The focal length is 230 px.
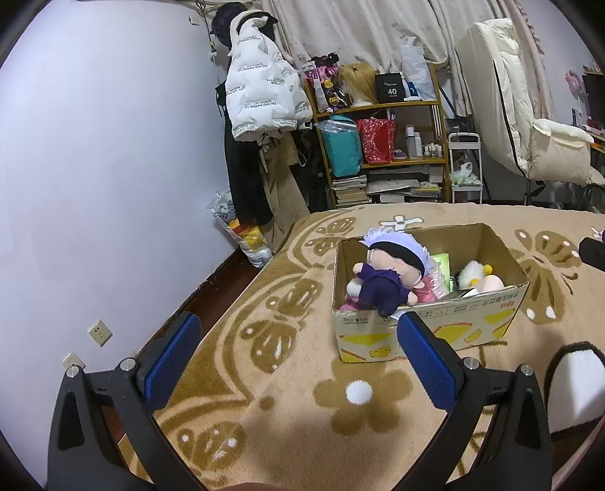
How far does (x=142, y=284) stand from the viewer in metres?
0.877

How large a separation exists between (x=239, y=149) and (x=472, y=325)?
1.141 meters

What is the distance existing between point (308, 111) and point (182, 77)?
30.49 inches

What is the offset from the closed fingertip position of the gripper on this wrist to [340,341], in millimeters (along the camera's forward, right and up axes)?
(120, 47, -74)

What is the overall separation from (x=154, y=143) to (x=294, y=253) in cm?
91.1

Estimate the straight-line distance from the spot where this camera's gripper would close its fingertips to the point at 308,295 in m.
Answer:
0.295

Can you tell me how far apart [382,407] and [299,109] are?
1.155m

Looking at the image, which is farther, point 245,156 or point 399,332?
point 245,156

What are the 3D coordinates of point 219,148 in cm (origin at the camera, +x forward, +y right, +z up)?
(126.0, -48.1, 59.3)

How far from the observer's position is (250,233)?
4.158ft

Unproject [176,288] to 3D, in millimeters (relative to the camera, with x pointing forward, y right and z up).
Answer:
(1055, -621, -211)

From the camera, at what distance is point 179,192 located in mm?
1051

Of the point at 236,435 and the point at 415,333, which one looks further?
the point at 236,435

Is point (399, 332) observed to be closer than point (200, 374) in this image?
Yes

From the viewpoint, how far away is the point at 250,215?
1.197 m

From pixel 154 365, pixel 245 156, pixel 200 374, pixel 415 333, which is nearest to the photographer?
pixel 154 365

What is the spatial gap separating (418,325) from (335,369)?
0.224m

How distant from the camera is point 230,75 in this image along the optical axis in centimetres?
80.4

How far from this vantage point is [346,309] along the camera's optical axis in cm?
24.0

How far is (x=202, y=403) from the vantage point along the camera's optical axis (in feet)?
0.856

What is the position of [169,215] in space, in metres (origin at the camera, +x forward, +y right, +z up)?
(1.009, -0.634, 0.151)

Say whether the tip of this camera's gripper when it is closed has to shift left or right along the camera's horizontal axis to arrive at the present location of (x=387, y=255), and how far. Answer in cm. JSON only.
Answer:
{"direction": "right", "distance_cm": 8.7}

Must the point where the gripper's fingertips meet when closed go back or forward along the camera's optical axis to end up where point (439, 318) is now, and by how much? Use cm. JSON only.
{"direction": "forward", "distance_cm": 7.7}

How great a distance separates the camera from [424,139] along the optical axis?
3.781 feet

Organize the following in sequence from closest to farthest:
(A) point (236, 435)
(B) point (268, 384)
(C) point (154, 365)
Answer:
(C) point (154, 365) → (A) point (236, 435) → (B) point (268, 384)

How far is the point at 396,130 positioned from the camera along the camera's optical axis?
117.1 centimetres

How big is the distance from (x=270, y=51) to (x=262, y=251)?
111.3 centimetres
